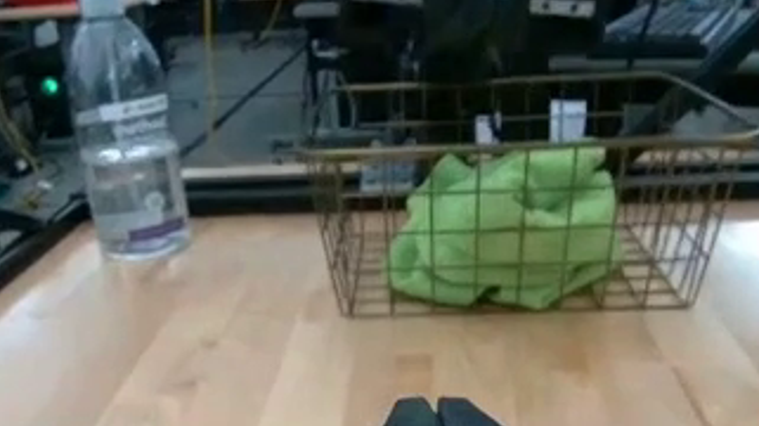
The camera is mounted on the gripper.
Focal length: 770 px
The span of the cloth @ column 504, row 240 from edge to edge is 10.1cm.
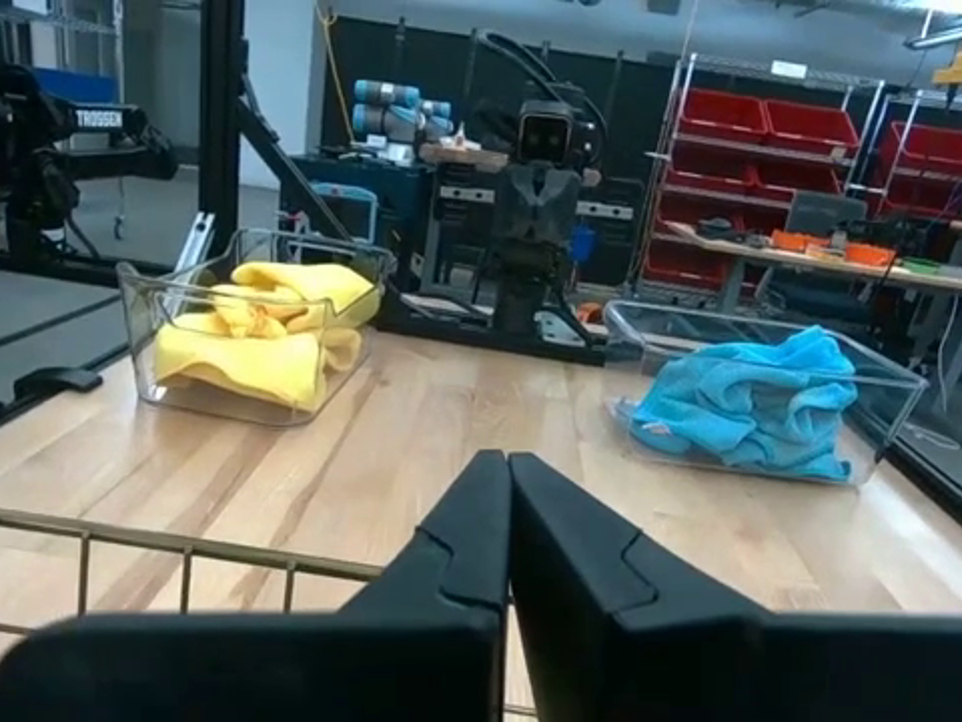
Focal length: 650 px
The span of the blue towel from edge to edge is 10.7cm.
